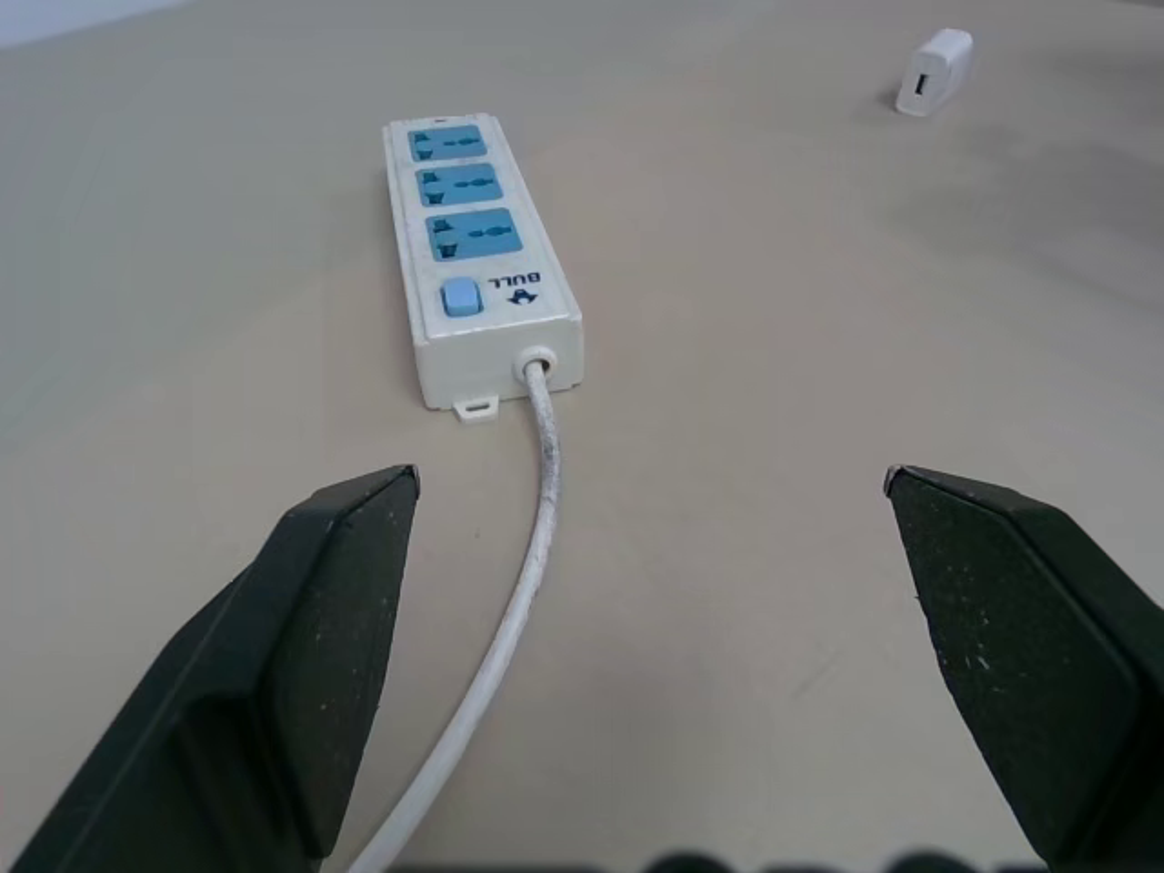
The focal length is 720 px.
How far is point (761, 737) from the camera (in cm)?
17.7
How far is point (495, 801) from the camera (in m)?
0.17
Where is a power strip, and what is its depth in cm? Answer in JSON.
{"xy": [491, 301], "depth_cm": 23.4}
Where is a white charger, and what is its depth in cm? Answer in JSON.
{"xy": [939, 64], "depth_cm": 39.9}
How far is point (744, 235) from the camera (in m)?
0.34
